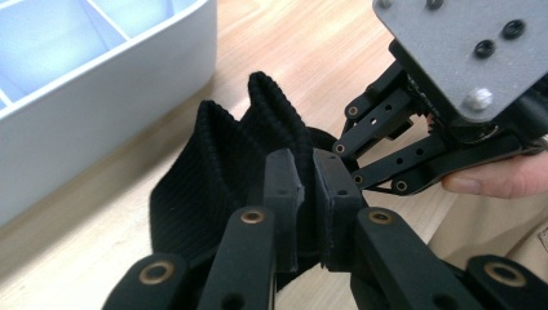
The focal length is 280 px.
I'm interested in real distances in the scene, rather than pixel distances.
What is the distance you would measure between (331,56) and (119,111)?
175 millimetres

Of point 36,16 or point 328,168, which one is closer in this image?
point 328,168

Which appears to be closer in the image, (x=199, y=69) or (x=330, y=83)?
(x=199, y=69)

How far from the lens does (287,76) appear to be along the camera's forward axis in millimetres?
228

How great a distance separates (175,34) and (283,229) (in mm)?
112

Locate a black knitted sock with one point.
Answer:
(220, 160)

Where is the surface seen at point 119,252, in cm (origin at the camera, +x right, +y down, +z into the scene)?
(-8.8, 5.7, 16.0)

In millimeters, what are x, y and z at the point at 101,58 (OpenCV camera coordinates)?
(-71, -40, 116)

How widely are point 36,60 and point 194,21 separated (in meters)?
0.116

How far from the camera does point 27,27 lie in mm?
162

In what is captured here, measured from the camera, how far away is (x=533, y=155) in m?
0.117

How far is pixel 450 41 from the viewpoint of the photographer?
0.293ft

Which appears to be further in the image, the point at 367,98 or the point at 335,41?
the point at 335,41

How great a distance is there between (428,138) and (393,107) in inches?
0.91

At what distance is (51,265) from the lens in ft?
0.501

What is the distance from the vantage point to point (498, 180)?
0.399 ft

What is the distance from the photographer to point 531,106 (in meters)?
0.098

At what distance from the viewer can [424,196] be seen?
20.7 centimetres
